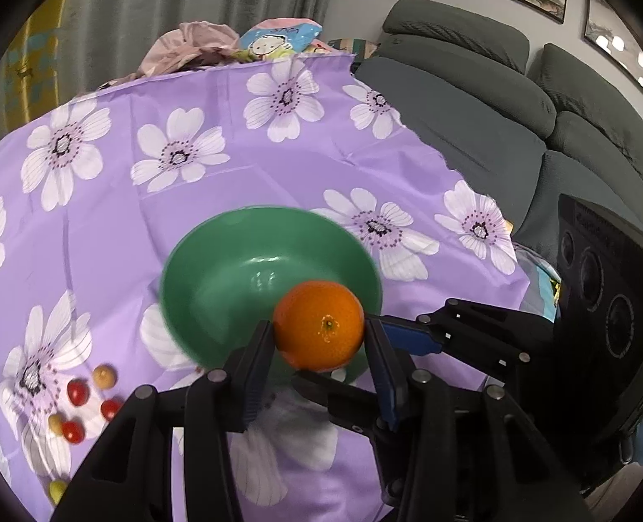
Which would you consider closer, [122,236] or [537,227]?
[122,236]

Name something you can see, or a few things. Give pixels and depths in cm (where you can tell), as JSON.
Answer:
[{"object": "empty green bowl", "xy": [222, 283], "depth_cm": 28.5}, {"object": "cartoon bag", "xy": [276, 35]}, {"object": "grey sofa", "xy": [510, 108], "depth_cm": 51.5}]

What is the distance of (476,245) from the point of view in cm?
48.3

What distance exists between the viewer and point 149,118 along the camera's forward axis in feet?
1.35

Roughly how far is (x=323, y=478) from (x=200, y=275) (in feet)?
0.78

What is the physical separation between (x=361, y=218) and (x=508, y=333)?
365 millimetres

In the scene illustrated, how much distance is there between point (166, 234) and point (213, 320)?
165 millimetres

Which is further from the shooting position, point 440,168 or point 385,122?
point 385,122

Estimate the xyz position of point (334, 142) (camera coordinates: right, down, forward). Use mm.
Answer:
(35, -323, 645)

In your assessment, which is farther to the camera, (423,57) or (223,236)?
(423,57)

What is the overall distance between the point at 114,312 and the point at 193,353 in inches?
5.63

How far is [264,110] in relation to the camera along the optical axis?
1.859 feet

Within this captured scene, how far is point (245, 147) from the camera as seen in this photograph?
22.46 inches

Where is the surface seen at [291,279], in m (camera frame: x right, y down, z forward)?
(-0.037, 0.023, 0.314)

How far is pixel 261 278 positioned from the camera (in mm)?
307

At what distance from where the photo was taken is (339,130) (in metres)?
0.64

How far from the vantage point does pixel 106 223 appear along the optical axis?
0.32m

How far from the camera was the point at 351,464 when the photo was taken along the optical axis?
16.3cm
